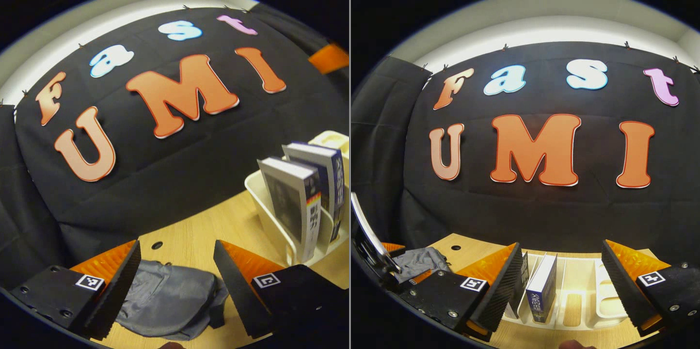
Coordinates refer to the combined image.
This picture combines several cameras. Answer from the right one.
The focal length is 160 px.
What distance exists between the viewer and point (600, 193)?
0.540 meters

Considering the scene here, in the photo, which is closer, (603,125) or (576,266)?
(576,266)

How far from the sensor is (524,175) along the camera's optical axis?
625mm

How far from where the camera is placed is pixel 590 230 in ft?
1.889

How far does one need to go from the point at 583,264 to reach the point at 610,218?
0.294 meters

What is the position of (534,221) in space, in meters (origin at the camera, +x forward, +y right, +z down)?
(0.648, 0.036, 0.232)

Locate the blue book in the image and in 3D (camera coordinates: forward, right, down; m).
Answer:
(540, 290), at (0.197, 0.013, 0.224)

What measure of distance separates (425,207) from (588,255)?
1.023m

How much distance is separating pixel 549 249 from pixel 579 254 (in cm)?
14.5

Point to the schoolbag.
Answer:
(421,258)

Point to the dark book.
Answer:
(522, 278)

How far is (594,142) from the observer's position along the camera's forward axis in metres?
0.521

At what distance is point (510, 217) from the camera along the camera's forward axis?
0.682 meters

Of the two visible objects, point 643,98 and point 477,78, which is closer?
point 643,98

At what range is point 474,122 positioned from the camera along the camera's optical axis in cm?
67.5

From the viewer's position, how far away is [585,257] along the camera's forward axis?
1.847 ft

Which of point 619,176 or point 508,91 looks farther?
point 508,91

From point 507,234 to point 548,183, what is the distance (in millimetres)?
360

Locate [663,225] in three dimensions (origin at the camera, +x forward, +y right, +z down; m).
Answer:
(0.460, 0.604, 0.264)

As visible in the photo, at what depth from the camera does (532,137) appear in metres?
0.595

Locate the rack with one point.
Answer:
(584, 290)
